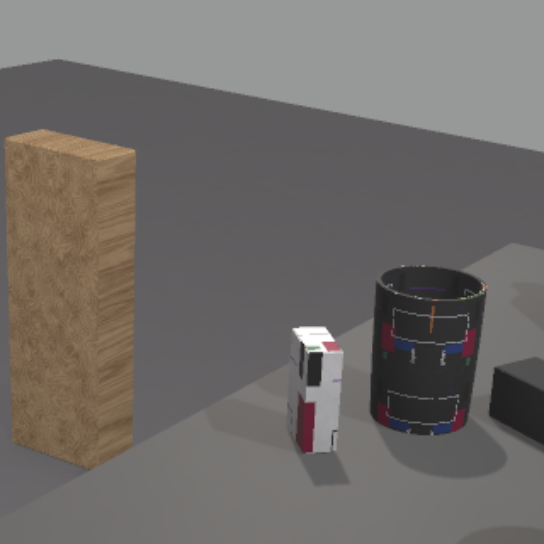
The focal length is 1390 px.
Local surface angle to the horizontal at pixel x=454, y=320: 89 degrees
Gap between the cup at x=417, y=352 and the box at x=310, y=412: 3.3 centimetres
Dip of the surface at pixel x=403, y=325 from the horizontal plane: 89 degrees
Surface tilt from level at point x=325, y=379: 90 degrees
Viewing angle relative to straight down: 72 degrees
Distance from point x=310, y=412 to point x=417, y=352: 7.4 centimetres
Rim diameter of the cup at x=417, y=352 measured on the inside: 6.0 centimetres
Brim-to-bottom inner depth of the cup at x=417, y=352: 8.4 centimetres
